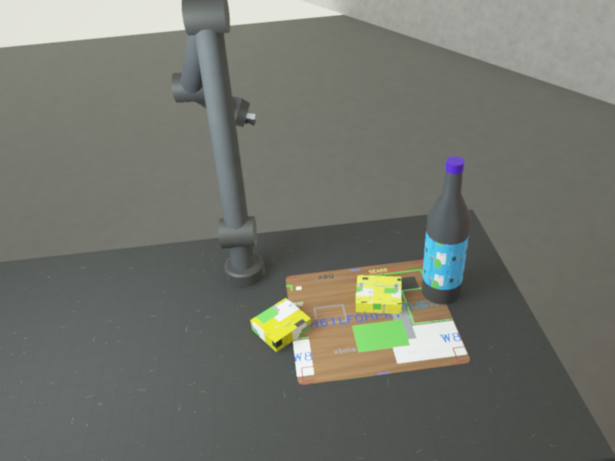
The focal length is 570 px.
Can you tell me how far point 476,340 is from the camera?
1026mm

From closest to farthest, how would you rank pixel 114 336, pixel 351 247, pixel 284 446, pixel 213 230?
pixel 284 446, pixel 114 336, pixel 351 247, pixel 213 230

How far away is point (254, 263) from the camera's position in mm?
1178

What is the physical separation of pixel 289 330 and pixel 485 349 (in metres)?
0.353

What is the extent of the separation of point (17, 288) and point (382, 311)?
2.567 ft

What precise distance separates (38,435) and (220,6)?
756 mm

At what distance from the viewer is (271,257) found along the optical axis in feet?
4.102

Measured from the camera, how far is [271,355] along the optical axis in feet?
3.377

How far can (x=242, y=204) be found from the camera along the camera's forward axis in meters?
1.088

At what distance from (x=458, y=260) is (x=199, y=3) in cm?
62.8

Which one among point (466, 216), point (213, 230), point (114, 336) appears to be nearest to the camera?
point (466, 216)

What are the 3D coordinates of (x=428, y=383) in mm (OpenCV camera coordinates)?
(206, 259, 960)

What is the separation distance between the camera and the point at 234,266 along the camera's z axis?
117.0 cm

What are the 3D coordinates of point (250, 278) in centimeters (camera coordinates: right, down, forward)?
(-11.8, 9.9, 116.2)

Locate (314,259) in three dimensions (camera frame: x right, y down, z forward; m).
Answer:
(0.014, 0.063, 1.235)

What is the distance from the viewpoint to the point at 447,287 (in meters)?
1.073

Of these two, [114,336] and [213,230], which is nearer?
[114,336]

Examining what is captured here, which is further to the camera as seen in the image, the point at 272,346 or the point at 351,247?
the point at 351,247

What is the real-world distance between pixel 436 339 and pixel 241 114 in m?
0.685

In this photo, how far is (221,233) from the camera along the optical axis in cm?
110.6

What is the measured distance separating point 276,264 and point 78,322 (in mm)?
417

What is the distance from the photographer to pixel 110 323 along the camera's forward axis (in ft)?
3.669

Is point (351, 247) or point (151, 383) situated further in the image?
point (351, 247)
